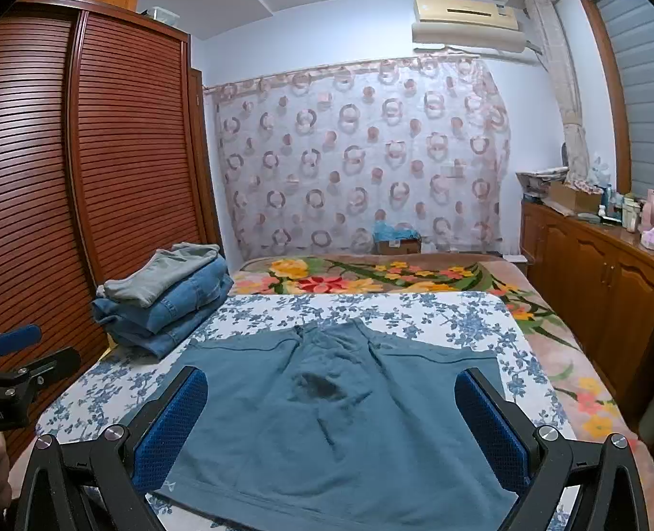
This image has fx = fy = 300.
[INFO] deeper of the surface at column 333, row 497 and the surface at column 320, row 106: the surface at column 320, row 106
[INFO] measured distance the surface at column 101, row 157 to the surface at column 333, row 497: 116.2 cm
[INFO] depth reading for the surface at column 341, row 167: 208.5 cm
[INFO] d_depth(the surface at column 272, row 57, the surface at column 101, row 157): 111.6 cm
